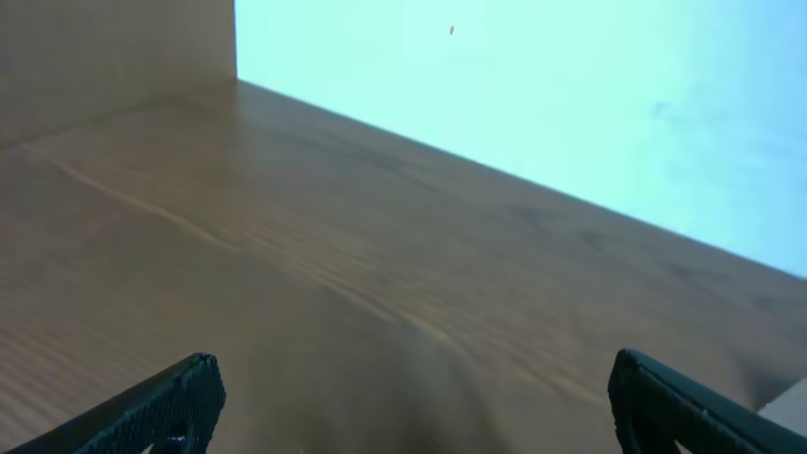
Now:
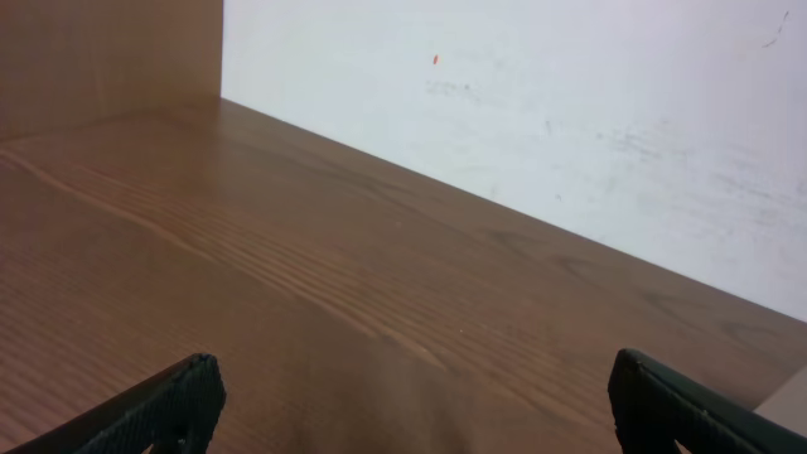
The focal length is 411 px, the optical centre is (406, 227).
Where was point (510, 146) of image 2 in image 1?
[532, 119]
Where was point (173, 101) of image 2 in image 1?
[191, 87]
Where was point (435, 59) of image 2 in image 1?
[452, 29]
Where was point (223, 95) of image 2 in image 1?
[240, 76]
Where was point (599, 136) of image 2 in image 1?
[627, 105]
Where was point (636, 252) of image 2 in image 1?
[666, 225]
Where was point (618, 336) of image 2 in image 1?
[641, 315]
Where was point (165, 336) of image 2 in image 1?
[196, 328]
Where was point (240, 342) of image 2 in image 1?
[265, 332]
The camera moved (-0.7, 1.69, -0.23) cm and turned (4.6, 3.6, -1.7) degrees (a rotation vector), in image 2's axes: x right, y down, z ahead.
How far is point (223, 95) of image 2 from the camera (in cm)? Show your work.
Same point in image 1: (240, 76)
Lens distortion: small
Without the rotation = (240, 76) rotated by (-4.6, -3.6, 1.7) degrees = (218, 104)
Disparity in y = 104 - 95 = 9 px, too small to triangulate
Depth ~ 71.3 cm
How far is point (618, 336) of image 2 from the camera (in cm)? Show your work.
Same point in image 1: (641, 315)
Lens distortion: small
Without the rotation = (641, 315) rotated by (-4.6, -3.6, 1.7) degrees = (609, 353)
Disparity in y = 353 - 336 = 17 px
Pixels from centre = 353 - 227 = 126 px
Depth = (focal length * move down - pixels from centre * move ahead) / disparity = (411 * 1.69 - 126 * (-0.23)) / 17 = (694.59 - (-28.98)) / 17 = 723.57 / 17 = 42.6 cm
